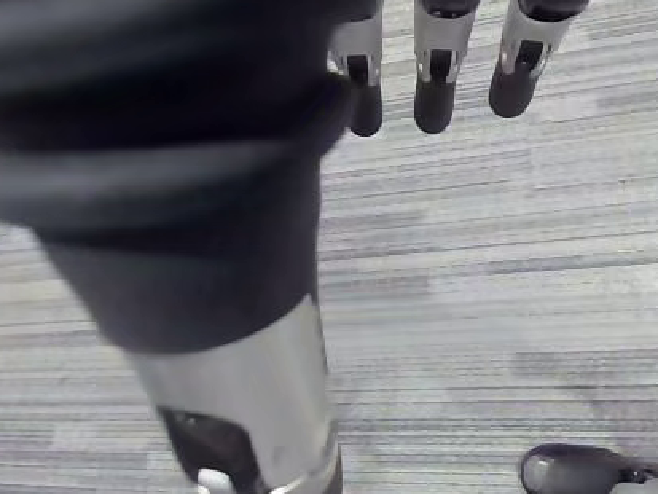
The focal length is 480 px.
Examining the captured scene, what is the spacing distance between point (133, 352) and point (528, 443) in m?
0.59

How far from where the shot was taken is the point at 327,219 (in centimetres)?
71.4

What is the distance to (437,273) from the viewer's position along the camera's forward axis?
63.1 cm

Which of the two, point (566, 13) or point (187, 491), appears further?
point (187, 491)

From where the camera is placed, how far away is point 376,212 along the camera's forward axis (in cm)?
68.6

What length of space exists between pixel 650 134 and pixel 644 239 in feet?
0.46

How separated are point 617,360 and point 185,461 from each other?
580 mm

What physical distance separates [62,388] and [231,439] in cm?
87.7

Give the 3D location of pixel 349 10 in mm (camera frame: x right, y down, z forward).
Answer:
(2, -24, 49)

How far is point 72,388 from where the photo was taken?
81.9cm

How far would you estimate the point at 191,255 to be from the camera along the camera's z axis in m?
0.05

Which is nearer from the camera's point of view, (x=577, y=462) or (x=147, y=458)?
(x=577, y=462)

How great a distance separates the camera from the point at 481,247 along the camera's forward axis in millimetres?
614

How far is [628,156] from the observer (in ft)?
1.87

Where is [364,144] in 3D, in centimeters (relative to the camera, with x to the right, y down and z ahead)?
(5.3, -15.5, 72.1)

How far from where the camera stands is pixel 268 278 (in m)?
0.06

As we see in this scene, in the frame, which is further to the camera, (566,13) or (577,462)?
(577,462)

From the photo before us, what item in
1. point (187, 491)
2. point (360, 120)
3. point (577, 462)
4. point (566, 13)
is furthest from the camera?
point (187, 491)

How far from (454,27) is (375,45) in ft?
0.08

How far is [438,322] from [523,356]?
0.364ft

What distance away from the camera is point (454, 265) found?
0.62m

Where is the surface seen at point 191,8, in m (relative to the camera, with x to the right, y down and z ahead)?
(-0.011, -0.020, 0.041)

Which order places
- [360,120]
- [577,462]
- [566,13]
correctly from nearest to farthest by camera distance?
[566,13], [360,120], [577,462]
